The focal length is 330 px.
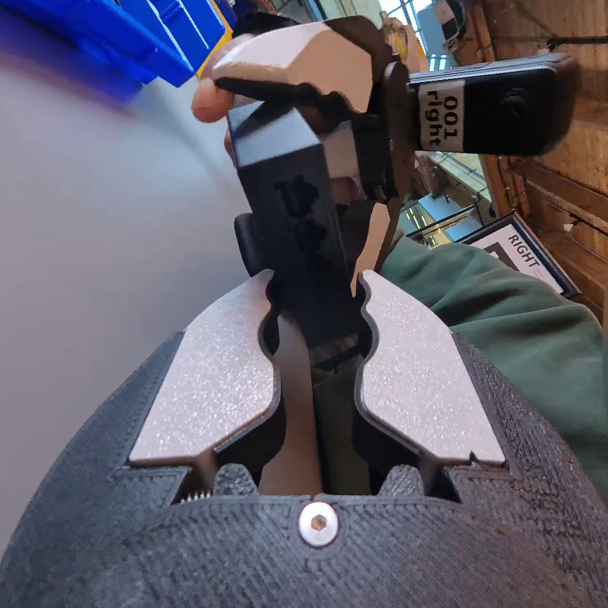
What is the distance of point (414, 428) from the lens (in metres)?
0.07

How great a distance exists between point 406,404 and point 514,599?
0.04 metres

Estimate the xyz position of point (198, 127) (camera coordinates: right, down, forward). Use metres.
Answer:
(-0.139, -0.237, 0.448)

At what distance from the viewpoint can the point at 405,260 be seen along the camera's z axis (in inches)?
16.56

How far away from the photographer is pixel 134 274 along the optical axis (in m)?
0.21

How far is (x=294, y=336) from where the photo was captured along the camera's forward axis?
0.37 meters

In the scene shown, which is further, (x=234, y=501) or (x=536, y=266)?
(x=536, y=266)

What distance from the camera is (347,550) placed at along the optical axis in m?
0.05

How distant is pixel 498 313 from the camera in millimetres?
338

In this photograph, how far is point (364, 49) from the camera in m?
0.15

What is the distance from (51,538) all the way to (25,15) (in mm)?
332

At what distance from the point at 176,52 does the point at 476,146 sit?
302 millimetres

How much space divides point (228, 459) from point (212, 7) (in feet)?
1.42

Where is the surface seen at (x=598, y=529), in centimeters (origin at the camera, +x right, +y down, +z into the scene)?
(4.7, 3.6, 5.1)

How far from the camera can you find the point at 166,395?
7.7cm

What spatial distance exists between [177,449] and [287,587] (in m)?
0.03

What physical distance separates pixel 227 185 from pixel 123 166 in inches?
7.46

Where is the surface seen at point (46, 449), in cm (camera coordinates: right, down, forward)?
(-9.1, 5.2, 12.5)

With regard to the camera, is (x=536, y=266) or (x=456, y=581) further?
(x=536, y=266)

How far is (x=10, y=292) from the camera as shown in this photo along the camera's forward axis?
141 millimetres
